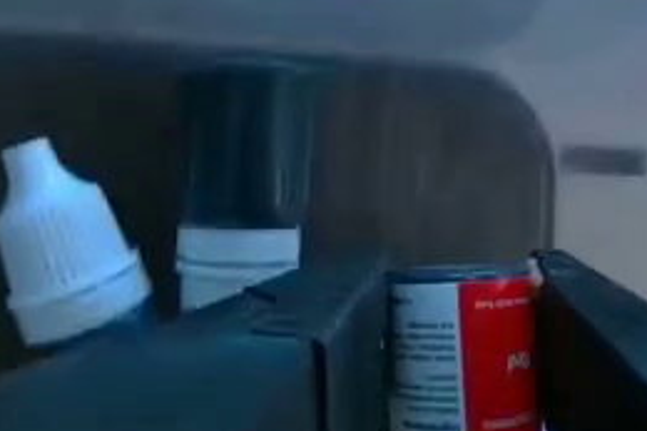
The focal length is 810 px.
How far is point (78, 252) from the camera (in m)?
0.107
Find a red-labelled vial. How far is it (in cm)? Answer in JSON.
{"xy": [466, 402], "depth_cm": 8.5}
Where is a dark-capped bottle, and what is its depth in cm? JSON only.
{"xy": [242, 178], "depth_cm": 10.9}
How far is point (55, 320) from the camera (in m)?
0.105
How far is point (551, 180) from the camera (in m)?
0.153
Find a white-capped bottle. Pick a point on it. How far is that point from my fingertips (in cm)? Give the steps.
Where the fingertips would meet: pixel (468, 278), depth ≈ 10.9 cm
White-capped bottle: pixel (60, 245), depth ≈ 10.7 cm
Forward = object depth - fingertip depth = 10.7 - 10.9 = -0.2 cm
Right of the fingertips ≈ -5.4 cm
Down from the fingertips ≈ -0.5 cm
Straight-line distance = sqrt(forward^2 + right^2 + down^2) = sqrt((-0.2)^2 + (-5.4)^2 + (-0.5)^2) = 5.4 cm
